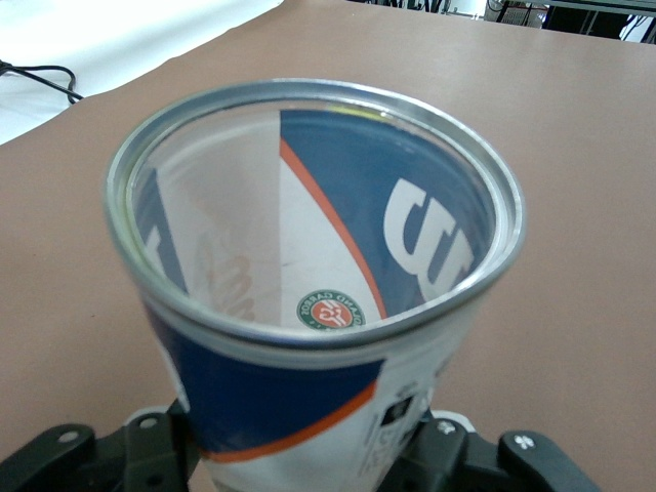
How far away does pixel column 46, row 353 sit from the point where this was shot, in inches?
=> 10.6
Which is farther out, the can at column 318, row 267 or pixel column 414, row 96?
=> pixel column 414, row 96
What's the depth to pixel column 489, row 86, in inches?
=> 25.3
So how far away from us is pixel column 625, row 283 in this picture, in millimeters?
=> 341
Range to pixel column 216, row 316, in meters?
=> 0.073
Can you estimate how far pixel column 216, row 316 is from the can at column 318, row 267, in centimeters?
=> 10.0
